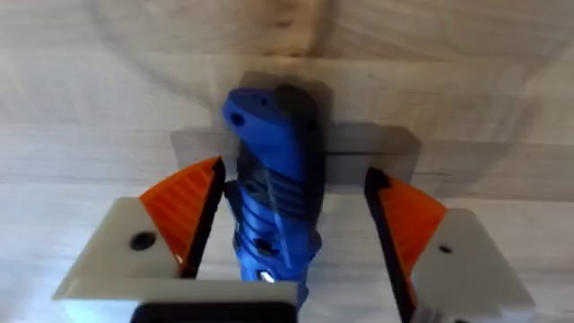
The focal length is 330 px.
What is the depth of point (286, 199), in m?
0.19
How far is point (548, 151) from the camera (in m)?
0.19
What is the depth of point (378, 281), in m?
0.28
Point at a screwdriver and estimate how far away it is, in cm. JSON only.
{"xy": [268, 197], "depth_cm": 18.4}
